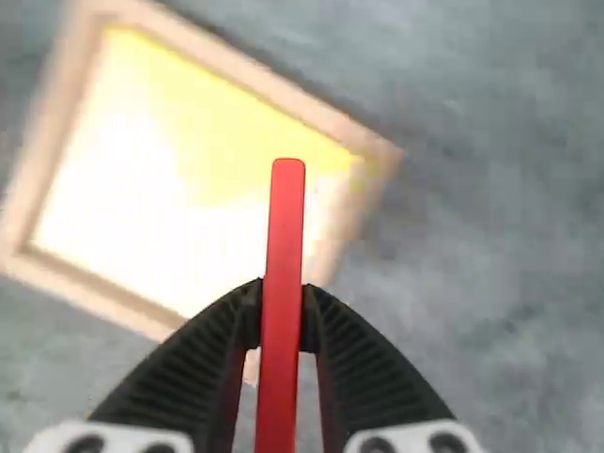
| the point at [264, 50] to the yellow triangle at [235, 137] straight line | 3.3 centimetres |
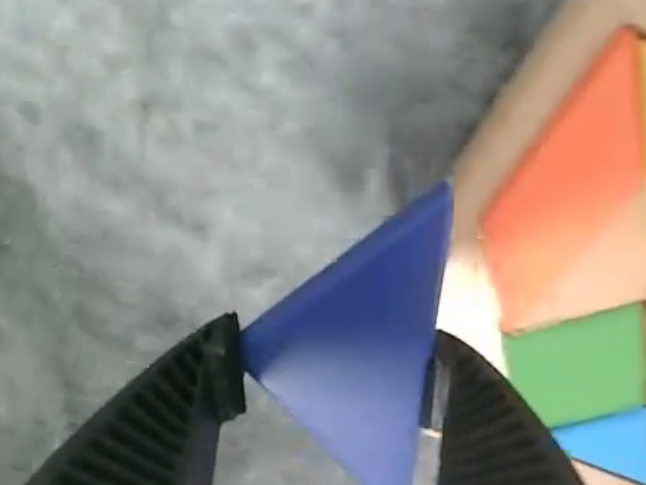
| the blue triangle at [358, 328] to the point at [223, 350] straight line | 2.4 centimetres |
